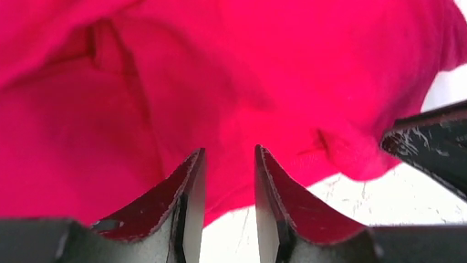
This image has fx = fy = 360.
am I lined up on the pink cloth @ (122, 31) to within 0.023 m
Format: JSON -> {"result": false}
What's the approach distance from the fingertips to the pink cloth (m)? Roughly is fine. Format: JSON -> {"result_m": 0.04}
